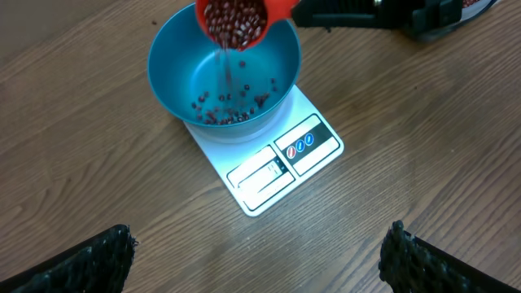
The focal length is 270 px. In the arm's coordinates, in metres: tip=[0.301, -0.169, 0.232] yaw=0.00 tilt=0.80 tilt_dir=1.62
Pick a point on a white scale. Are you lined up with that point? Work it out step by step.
White scale: at (266, 159)
Spot straight below the gripper: (269, 241)
Gap right in the picture: about -0.004 m
Gap up in the picture: about 0.098 m
Picture right, in the arm's axes = (cos(yaw), sin(yaw)) = (cos(0.00), sin(0.00)) = (1.000, 0.000)
Picture up, in the arm's axes = (-sin(yaw), cos(yaw)) = (0.000, 1.000)
Move = gap right * picture right + gap up * picture up = -0.004 * (1.000, 0.000) + 0.098 * (0.000, 1.000) = (-0.004, 0.098) m
New position = tip + move = (0.301, -0.169) + (-0.004, 0.098) = (0.297, -0.071) m
Length of the move = sqrt((-0.004)^2 + 0.098^2) = 0.098 m
Lined up (within 0.02 m)? 0.098 >= 0.02, so no
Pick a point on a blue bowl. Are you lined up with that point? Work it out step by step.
Blue bowl: at (187, 59)
Spot straight below the gripper: (269, 241)
Gap right in the picture: about -0.105 m
Gap up in the picture: about 0.218 m
Picture right, in the arm's axes = (cos(yaw), sin(yaw)) = (cos(0.00), sin(0.00)) = (1.000, 0.000)
Picture up, in the arm's axes = (-sin(yaw), cos(yaw)) = (0.000, 1.000)
Move = gap right * picture right + gap up * picture up = -0.105 * (1.000, 0.000) + 0.218 * (0.000, 1.000) = (-0.105, 0.218) m
New position = tip + move = (0.301, -0.169) + (-0.105, 0.218) = (0.196, 0.049) m
Length of the move = sqrt((-0.105)^2 + 0.218^2) = 0.242 m
Lined up (within 0.02 m)? 0.242 >= 0.02, so no
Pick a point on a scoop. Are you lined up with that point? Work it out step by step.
Scoop: at (278, 15)
Spot straight below the gripper: (269, 241)
Gap right in the picture: about 0.009 m
Gap up in the picture: about 0.175 m
Picture right, in the arm's axes = (cos(yaw), sin(yaw)) = (cos(0.00), sin(0.00)) = (1.000, 0.000)
Picture up, in the arm's axes = (-sin(yaw), cos(yaw)) = (0.000, 1.000)
Move = gap right * picture right + gap up * picture up = 0.009 * (1.000, 0.000) + 0.175 * (0.000, 1.000) = (0.009, 0.175) m
New position = tip + move = (0.301, -0.169) + (0.009, 0.175) = (0.310, 0.006) m
Length of the move = sqrt(0.009^2 + 0.175^2) = 0.175 m
Lined up (within 0.02 m)? 0.175 >= 0.02, so no
